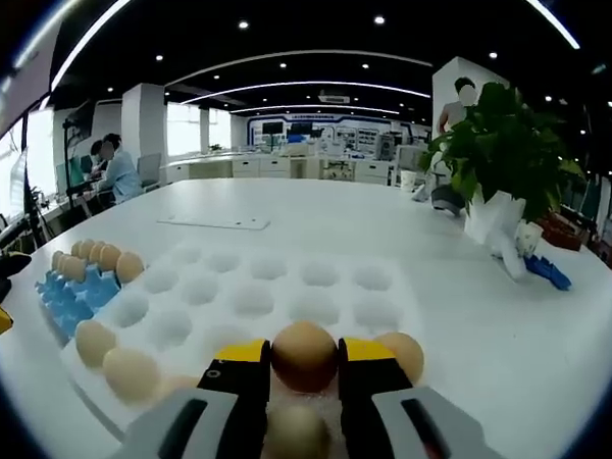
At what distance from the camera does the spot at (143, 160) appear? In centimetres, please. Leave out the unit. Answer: 191.4
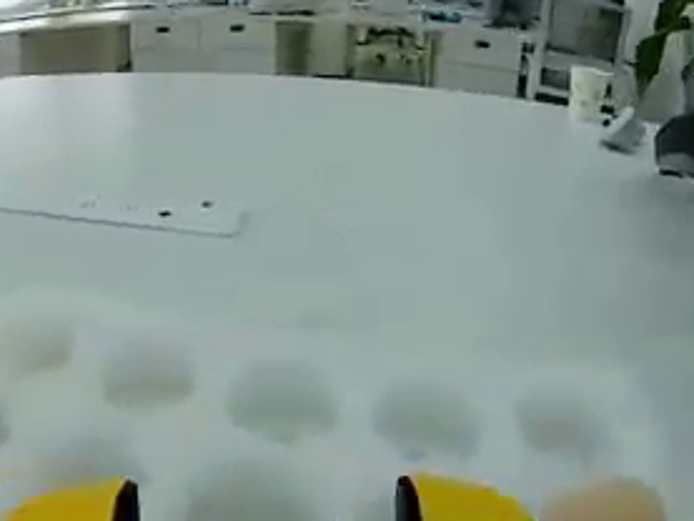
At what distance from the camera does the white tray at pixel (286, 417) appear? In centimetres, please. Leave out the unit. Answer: 17.8
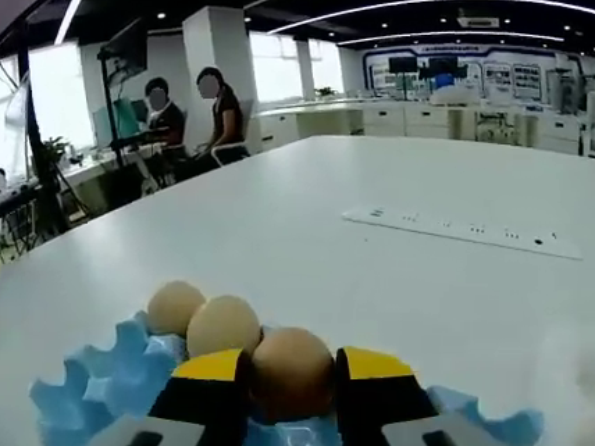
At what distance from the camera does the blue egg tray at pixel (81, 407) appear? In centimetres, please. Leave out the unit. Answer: 10.0
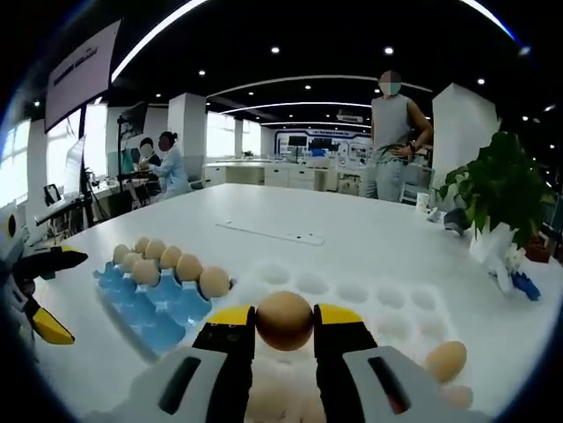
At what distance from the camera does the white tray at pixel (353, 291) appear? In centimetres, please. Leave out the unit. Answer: 21.6
